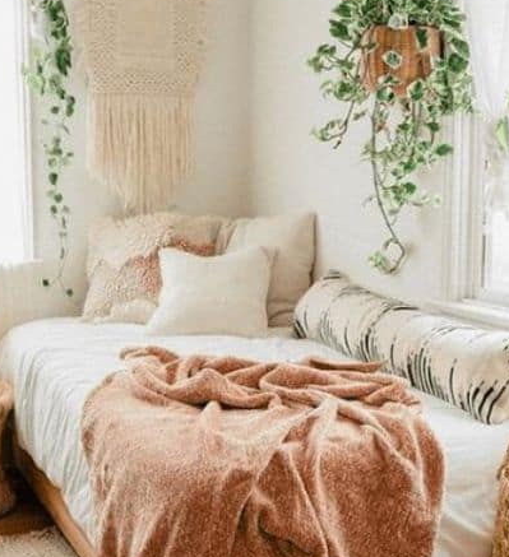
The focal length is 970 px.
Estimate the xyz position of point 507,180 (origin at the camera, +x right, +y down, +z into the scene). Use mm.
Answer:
(711, -277, 2736)

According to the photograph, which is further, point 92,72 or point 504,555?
point 92,72

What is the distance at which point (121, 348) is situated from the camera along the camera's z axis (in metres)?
3.31

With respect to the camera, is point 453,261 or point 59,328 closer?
point 453,261

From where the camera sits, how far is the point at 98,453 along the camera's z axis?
242 centimetres

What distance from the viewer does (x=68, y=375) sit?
3034 mm

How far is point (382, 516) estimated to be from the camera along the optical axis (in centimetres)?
208

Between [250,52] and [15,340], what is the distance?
5.33ft

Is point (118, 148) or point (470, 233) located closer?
point (470, 233)

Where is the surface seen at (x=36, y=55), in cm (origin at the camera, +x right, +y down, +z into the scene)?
(-86, -88, 379)

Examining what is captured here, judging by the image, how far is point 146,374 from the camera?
2650 mm

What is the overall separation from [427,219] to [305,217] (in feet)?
2.56

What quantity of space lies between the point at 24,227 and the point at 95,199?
0.33 metres

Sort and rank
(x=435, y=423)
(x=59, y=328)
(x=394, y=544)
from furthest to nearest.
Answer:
(x=59, y=328) → (x=435, y=423) → (x=394, y=544)

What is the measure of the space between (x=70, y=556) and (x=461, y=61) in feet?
6.36

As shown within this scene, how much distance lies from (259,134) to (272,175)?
22 centimetres

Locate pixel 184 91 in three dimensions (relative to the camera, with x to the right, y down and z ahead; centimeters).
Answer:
(-30, -79, 409)

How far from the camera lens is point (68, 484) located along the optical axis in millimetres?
2771

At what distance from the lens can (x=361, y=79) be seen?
3.00 m

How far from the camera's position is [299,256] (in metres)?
3.79

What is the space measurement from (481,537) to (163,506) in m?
0.75

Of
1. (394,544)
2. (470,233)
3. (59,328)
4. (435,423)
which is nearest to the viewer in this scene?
(394,544)

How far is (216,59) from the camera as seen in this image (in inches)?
165
